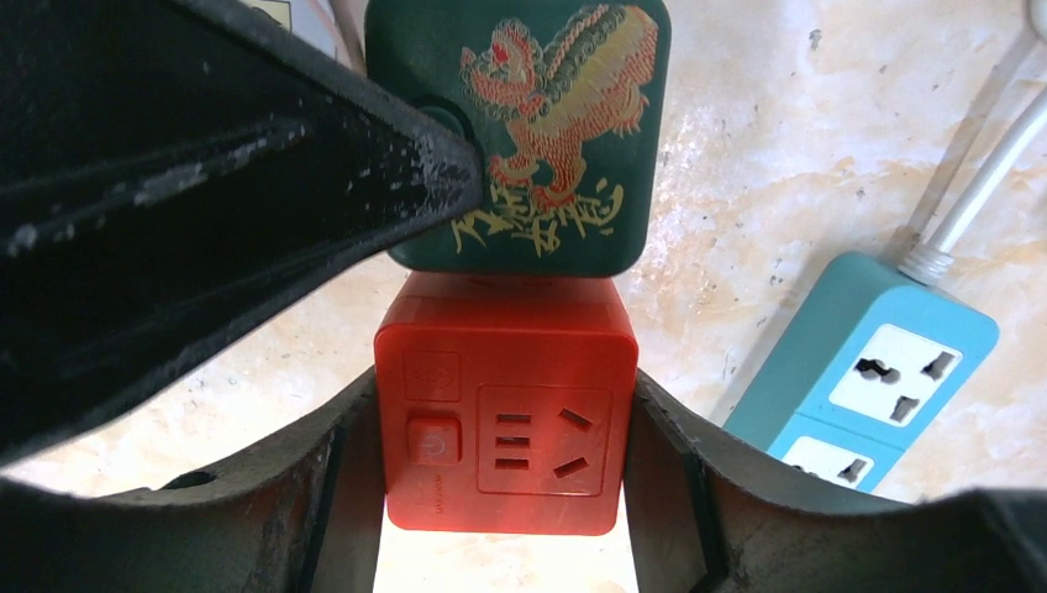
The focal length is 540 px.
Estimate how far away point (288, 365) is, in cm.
22.3
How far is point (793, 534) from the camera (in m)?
0.05
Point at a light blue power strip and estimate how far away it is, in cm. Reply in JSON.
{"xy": [884, 345], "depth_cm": 18.0}
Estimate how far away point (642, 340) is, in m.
0.22
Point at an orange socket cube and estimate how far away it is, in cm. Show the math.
Location: (506, 351)
Edge pixels: (380, 399), (630, 409)
Size in the image = √((630 − 380)² + (409 − 399)²) = 250 px
Real size ≈ 5.6 cm
Distance from the camera = focal length × real size ÷ size in the image = 540 × 5.6 ÷ 250 = 12.1 cm
